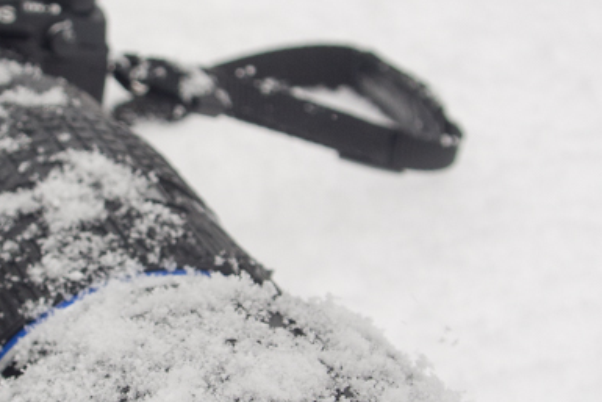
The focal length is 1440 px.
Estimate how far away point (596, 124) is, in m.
0.541
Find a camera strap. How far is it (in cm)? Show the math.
Location: (294, 102)
Endpoints: (110, 69), (460, 129)
Apparent span = √((460 − 110)² + (129 − 69)²) = 355 px
Real span ≈ 11.8 cm
Depth = focal length × real span ÷ apparent span = 1440 × 11.8 ÷ 355 = 47.9 cm
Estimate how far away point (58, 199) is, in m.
0.329
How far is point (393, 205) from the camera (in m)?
0.498
